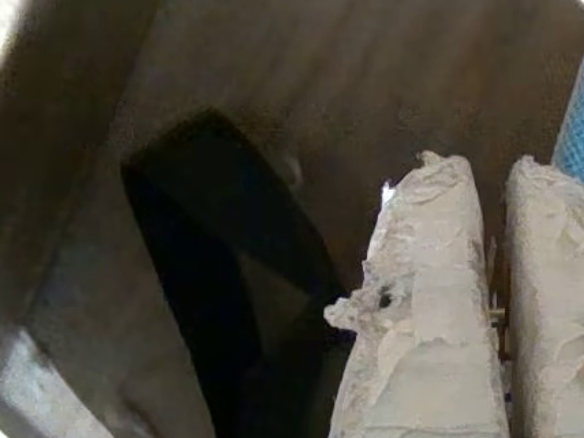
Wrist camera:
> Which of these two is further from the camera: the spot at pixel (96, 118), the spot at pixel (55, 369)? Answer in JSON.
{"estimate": "spot at pixel (55, 369)"}
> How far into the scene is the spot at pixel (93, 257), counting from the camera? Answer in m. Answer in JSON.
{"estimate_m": 0.310}
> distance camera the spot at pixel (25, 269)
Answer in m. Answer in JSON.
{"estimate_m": 0.315}
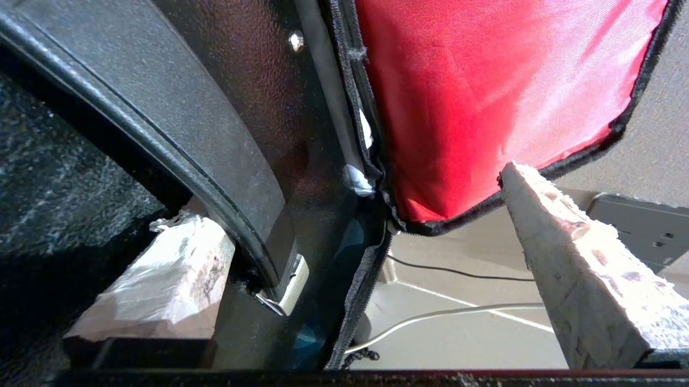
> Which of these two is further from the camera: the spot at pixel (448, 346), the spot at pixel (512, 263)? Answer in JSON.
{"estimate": "spot at pixel (448, 346)"}
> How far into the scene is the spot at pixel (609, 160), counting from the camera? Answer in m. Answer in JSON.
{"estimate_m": 0.281}
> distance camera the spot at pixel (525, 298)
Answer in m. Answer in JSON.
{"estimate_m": 0.511}
